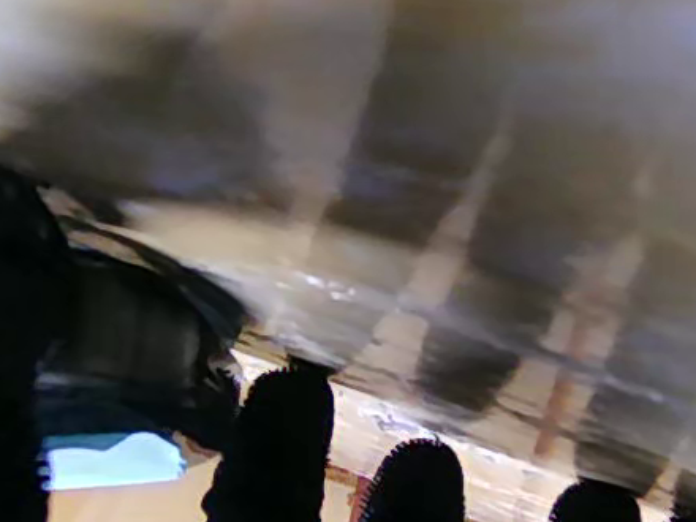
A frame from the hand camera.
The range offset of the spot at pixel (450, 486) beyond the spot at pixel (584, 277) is 0.078 metres.
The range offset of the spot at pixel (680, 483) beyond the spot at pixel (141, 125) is 0.062 metres.
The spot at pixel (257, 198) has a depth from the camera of 0.075 metres.
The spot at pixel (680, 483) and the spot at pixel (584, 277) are 0.080 metres apart.
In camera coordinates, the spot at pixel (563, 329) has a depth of 0.079 metres.
